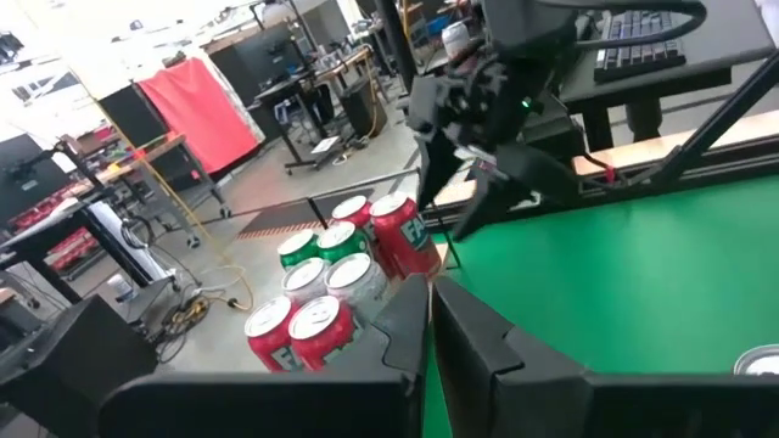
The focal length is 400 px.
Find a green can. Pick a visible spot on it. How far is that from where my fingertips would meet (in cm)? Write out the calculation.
Where the fingertips would meet: at (429, 291), depth ≈ 11.0 cm
Green can: at (298, 248), depth ≈ 51.8 cm
Forward = object depth − fingertip depth = 51.8 − 11.0 = 40.8 cm
Right of the fingertips ≈ -13.4 cm
Down from the fingertips ≈ 1.6 cm
Total distance = √(forward² + right² + down²) = √(40.8² + (-13.4)² + 1.6²) = 43.0 cm
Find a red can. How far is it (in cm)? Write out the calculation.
Pixel: (398, 225)
Edges: (385, 246), (425, 228)
Size in the image = √((425 − 385)² + (246 − 228)²) = 44 px
Real size ≈ 5.9 cm
Distance = focal length × real size / size in the image = 400 × 5.9 / 44 = 53.6 cm
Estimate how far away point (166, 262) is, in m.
3.636
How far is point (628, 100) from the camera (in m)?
0.783
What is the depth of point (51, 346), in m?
1.843
